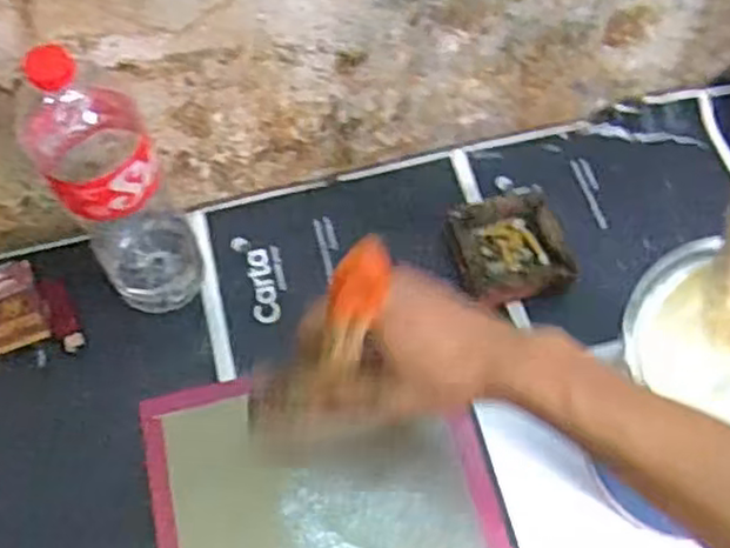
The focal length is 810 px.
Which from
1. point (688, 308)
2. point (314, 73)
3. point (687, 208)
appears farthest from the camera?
point (687, 208)

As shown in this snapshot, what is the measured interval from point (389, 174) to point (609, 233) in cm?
24.9

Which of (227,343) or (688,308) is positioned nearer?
(688,308)

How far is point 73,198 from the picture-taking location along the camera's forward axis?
62.6cm

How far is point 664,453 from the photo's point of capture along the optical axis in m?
0.382

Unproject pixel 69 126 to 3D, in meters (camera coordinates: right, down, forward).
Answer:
(-0.232, -0.116, 0.645)

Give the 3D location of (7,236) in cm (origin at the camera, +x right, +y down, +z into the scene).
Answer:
(-37.3, -3.9, 85.9)

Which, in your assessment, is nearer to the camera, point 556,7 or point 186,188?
point 556,7

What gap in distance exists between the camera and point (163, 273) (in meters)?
0.811

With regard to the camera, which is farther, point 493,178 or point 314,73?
point 493,178

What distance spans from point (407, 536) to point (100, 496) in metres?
0.319

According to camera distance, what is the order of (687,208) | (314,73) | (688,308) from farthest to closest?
(687,208) > (314,73) > (688,308)

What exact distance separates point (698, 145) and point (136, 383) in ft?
2.141

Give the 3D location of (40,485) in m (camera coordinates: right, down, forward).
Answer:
(-0.295, 0.192, 0.749)

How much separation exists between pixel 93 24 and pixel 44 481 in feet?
1.335

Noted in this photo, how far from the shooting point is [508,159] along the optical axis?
893 millimetres

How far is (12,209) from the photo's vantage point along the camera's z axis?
2.735ft

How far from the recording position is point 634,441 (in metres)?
0.390

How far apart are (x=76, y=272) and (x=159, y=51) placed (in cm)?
25.3

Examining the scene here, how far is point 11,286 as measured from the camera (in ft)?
2.711

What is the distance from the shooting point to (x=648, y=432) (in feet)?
1.273

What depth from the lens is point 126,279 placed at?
2.644 feet

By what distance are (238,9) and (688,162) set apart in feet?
1.694
